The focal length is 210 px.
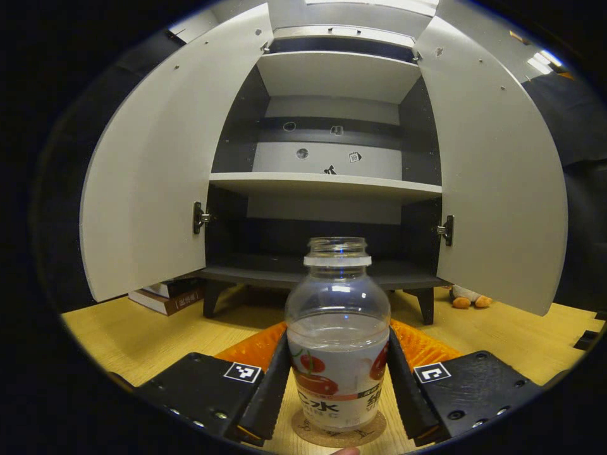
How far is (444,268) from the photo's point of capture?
0.305m

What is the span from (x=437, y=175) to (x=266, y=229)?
472mm

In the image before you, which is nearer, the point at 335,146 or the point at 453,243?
the point at 453,243

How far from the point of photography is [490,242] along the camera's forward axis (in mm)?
192

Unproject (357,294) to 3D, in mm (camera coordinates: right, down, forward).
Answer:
(26, 38, 94)

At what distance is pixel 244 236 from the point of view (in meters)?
0.575

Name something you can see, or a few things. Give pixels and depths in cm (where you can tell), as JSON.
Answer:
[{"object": "round brown coaster", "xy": [339, 435]}, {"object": "wooden table", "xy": [144, 328]}, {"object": "small plush toy", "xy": [467, 296], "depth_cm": 37.9}]

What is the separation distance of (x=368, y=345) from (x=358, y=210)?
0.506m

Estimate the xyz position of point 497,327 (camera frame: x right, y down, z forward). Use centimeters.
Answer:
(41.0, 26.0, 23.7)

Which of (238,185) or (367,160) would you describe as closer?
(238,185)

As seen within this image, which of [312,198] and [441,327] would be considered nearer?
[441,327]

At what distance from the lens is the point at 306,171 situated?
598 millimetres

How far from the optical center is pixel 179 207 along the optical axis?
263mm

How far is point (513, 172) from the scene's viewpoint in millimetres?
138

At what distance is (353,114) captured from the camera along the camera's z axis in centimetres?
57.1

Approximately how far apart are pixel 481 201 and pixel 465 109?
7.64 inches

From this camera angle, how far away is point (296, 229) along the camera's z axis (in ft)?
1.917

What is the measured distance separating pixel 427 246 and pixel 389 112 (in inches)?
21.15
